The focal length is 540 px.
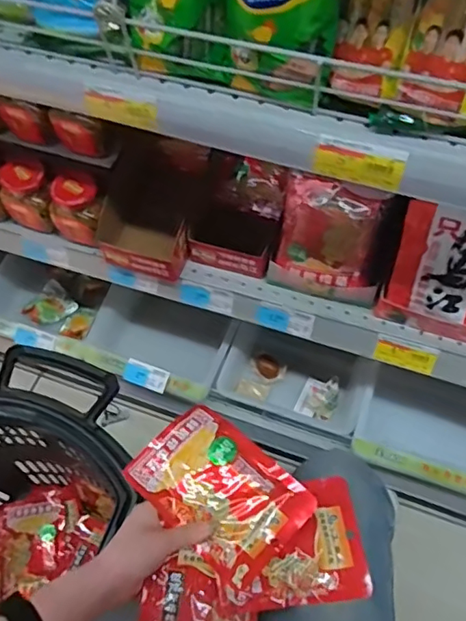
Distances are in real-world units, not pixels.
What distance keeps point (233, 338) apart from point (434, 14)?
64.5 cm

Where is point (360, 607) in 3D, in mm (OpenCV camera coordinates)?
(116, 272, 478)

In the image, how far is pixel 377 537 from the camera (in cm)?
54.5

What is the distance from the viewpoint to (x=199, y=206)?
0.87m

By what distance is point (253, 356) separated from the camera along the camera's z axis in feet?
3.38

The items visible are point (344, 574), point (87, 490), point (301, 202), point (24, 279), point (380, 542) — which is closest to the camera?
point (344, 574)

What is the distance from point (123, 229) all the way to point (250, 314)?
23.7cm

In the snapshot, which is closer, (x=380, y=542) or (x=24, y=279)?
(x=380, y=542)

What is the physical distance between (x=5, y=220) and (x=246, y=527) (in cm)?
61.6

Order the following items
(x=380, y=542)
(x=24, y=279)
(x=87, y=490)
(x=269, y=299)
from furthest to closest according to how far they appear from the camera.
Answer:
(x=24, y=279), (x=87, y=490), (x=269, y=299), (x=380, y=542)

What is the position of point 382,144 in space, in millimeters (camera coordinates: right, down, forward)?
(133, -146, 497)

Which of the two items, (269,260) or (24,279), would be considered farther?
(24,279)

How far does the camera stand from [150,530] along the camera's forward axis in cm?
47.8

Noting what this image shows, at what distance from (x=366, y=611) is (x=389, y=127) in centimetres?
43.6

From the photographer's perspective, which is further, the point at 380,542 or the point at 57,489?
the point at 57,489

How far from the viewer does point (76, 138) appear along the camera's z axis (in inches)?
28.81

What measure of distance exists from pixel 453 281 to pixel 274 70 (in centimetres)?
33.9

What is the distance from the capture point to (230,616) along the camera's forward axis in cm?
47.9

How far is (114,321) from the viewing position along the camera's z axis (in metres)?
1.05

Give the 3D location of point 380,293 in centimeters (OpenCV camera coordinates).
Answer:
(19.4, -2.1, 72.4)

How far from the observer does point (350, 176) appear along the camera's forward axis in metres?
0.52

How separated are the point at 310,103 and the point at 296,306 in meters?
0.32

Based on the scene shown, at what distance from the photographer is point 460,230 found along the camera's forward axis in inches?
25.15
